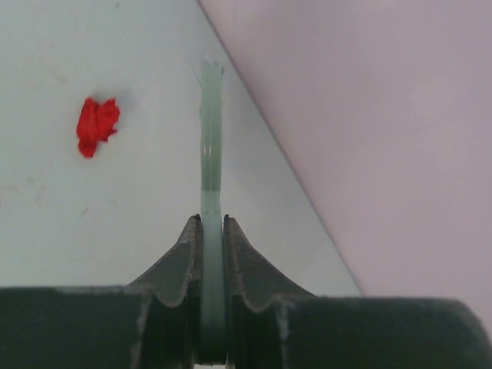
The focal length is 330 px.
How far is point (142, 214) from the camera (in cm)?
33.4
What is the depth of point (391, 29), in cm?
25.7
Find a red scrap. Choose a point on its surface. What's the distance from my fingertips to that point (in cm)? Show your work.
Where the fingertips would meet: at (214, 223), depth ≈ 14.9 cm
Red scrap: at (100, 115), depth ≈ 28.7 cm
Forward = object depth − fingertip depth = 28.7 − 14.9 = 13.8 cm
Right of the fingertips ≈ -10.0 cm
Down from the fingertips ≈ -7.7 cm
Straight-line distance = √(forward² + right² + down²) = √(13.8² + (-10.0)² + (-7.7)²) = 18.7 cm
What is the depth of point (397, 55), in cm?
26.8
